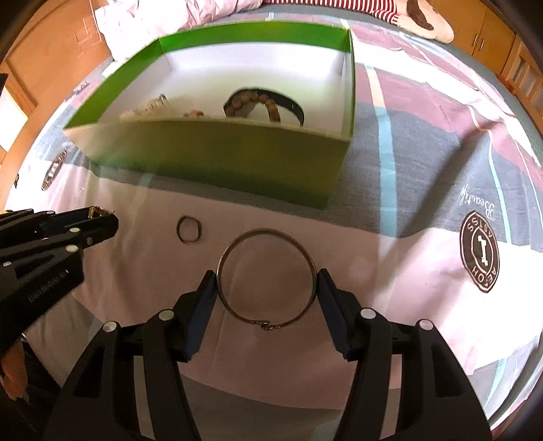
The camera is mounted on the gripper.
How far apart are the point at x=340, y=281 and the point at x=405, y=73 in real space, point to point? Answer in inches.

I get 13.8 inches.

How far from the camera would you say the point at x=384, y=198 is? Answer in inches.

Maybe 5.7 inches.

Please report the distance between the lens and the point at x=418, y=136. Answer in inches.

It's 6.6 inches away.

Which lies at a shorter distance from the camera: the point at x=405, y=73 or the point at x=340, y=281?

The point at x=340, y=281, it seems.

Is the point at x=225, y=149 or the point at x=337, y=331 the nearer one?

The closer one is the point at x=337, y=331.

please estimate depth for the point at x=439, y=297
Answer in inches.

About 4.3 inches from the camera.

